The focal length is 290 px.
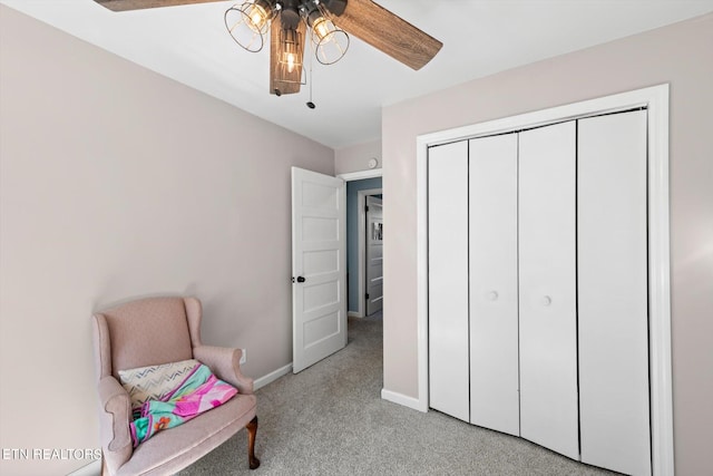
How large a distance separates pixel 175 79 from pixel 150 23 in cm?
57

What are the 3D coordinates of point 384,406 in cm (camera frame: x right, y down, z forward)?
(22, 131, 227)

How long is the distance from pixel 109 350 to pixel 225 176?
53.9 inches

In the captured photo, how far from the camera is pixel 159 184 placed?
1935mm

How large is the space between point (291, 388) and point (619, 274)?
8.15 ft

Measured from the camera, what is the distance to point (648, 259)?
1.54 meters

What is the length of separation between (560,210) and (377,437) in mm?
1842

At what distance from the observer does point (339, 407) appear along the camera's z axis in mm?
2250

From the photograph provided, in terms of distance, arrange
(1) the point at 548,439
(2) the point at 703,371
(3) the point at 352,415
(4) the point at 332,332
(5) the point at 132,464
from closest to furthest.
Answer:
(5) the point at 132,464 → (2) the point at 703,371 → (1) the point at 548,439 → (3) the point at 352,415 → (4) the point at 332,332

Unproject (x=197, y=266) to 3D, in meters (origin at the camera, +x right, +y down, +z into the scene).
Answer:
(-1.17, 0.21, 2.15)

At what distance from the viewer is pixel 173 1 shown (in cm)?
92

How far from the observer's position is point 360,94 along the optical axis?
2.20m

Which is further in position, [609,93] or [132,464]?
[609,93]

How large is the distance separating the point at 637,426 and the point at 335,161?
330 cm

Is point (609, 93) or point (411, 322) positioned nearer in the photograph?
point (609, 93)

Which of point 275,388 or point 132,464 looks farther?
point 275,388

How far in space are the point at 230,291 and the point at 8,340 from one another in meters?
1.17

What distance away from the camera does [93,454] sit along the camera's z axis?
1600mm

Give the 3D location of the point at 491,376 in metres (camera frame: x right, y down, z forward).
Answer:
(0.91, 0.93, 1.97)

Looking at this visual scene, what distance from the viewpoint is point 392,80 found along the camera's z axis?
2.01 metres

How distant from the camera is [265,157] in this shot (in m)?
2.67

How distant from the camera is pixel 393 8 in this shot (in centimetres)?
140

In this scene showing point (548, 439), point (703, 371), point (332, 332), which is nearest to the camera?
point (703, 371)
